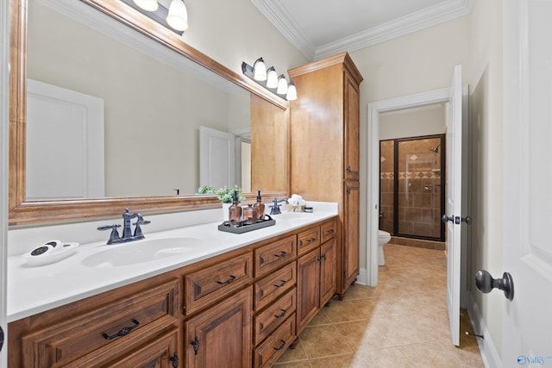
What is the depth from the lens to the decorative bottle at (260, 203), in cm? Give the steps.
Opposite edges: (257, 190), (262, 219)
True size across the line of sight ≈ 20.0 cm
Size in the image = √((262 - 257)² + (219 - 190)²) = 29 px
Focal length ≈ 240 px
Distance from the camera = focal length · true size / size in the image = 240 · 20.0 / 29 = 165.5 cm
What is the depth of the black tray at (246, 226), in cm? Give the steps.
Opposite edges: (218, 229), (275, 221)
True size across the line of sight ≈ 33.7 cm
Size in the image = √((275 - 218)² + (229 - 221)²) = 58 px
Distance from the camera = focal length · true size / size in the image = 240 · 33.7 / 58 = 139.4 cm
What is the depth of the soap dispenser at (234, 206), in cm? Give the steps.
Opposite edges: (235, 190), (235, 225)
True size across the line of sight ≈ 20.8 cm
Size in the image = 225 - 190 = 35 px
Distance from the camera = focal length · true size / size in the image = 240 · 20.8 / 35 = 142.6 cm
